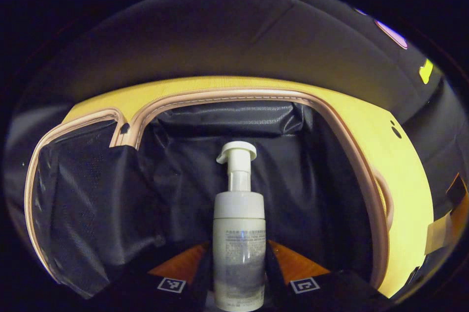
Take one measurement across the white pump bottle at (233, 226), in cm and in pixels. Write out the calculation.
True size ≈ 4.2 cm
Edges: (212, 226), (265, 226)
Size in pixels = 265 − 212 = 53 px
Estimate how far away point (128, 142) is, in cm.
11.6
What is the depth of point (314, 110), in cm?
17.4
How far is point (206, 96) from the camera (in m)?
0.15
